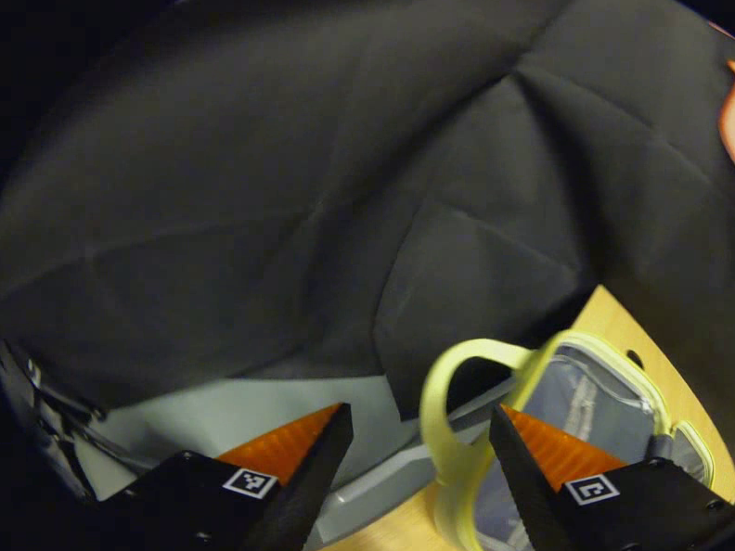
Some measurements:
How far from the camera would you say the spot at pixel (574, 138) is? -> about 30.7 centimetres
Which object lies further away from the lens, the spot at pixel (596, 454) or the spot at pixel (625, 326)? -> the spot at pixel (625, 326)
What distance is the spot at pixel (412, 274) from the camera at? -> about 51.8 centimetres
How much deeper does the spot at pixel (502, 231) sit in the image than the spot at pixel (242, 470)? -> about 36.7 centimetres
Please estimate how far the spot at pixel (574, 138) lies from the spot at pixel (530, 94). -> about 10.0 centimetres
